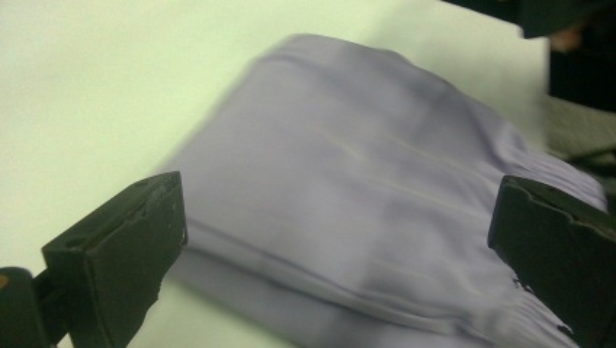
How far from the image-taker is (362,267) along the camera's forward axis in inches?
6.63

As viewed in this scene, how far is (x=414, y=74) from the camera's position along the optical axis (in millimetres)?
273

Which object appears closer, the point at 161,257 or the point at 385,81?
the point at 161,257

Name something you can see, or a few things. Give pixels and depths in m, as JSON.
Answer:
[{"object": "cloth", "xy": [363, 189], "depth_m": 0.199}]

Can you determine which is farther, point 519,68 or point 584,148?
point 584,148

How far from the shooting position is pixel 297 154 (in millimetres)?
211

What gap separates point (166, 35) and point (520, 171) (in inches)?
12.01

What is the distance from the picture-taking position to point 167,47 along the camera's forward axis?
267mm

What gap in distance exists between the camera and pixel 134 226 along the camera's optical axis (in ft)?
0.210

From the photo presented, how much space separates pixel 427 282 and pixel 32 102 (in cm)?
28.0

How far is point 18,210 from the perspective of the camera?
6.63 inches

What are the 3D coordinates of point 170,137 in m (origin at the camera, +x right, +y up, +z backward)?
(-0.091, 0.025, -0.209)

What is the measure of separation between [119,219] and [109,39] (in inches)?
10.75

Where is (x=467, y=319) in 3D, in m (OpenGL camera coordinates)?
(0.080, -0.073, -0.158)

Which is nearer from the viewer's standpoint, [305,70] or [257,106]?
[257,106]

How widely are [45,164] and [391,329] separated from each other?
21.6 centimetres

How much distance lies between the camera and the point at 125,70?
0.245 m

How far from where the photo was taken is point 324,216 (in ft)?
0.605
